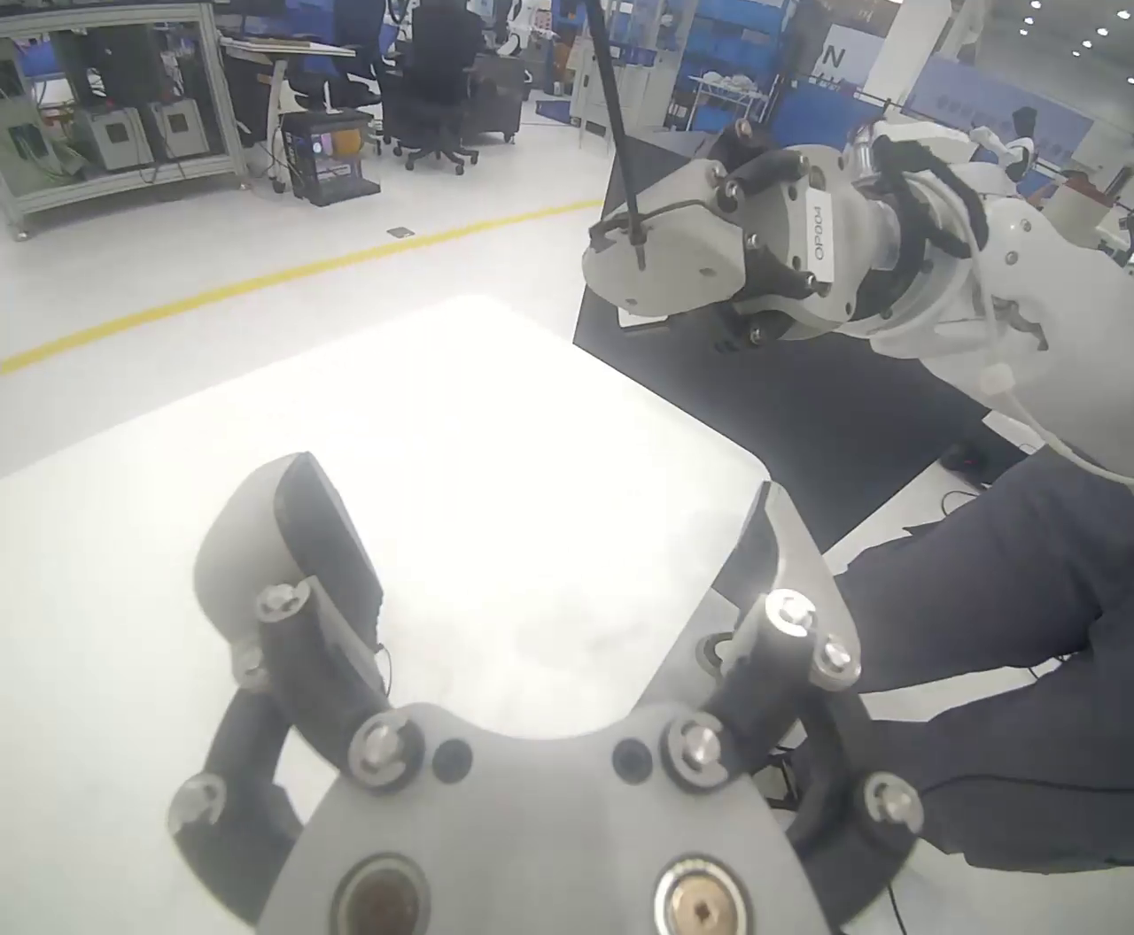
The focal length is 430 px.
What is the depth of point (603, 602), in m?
0.410
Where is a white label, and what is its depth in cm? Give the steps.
Position in the image: (820, 209)
Edges: (819, 189), (821, 281)
Size in the image = sqrt((821 - 819)^2 + (281 - 189)^2) = 92 px
Physical size: about 3.9 cm
Depth = focal length * physical size / size in the image = 430 * 3.9 / 92 = 18.2 cm
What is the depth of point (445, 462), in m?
0.494
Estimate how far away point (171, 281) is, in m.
1.783
